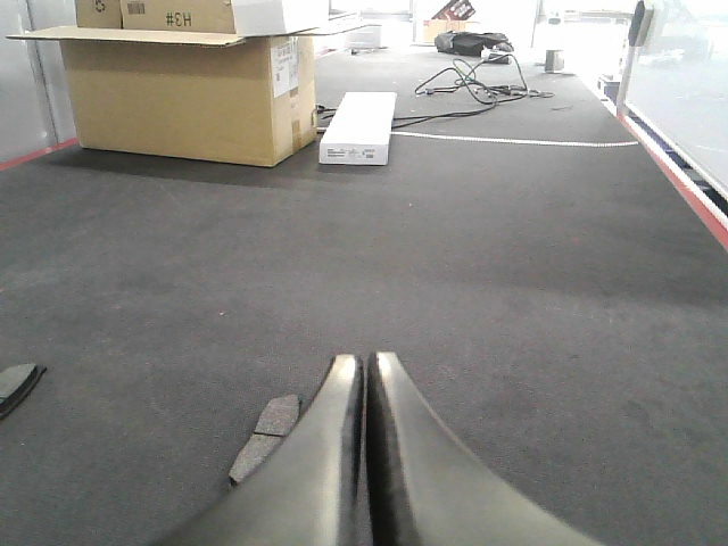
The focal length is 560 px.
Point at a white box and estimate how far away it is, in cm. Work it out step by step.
Location: (357, 135)
Edges: (328, 126), (390, 129)
Size in pixels = √((390 − 328)² + (129 − 126)²) = 62 px
True size ≈ 13.4 cm
Distance from the camera = focal length × true size / size in pixels = 560 × 13.4 / 62 = 121.0 cm
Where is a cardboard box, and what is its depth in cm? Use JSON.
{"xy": [246, 17], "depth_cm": 95.2}
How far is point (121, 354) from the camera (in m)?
0.56
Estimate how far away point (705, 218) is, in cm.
88.0
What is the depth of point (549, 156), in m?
1.21
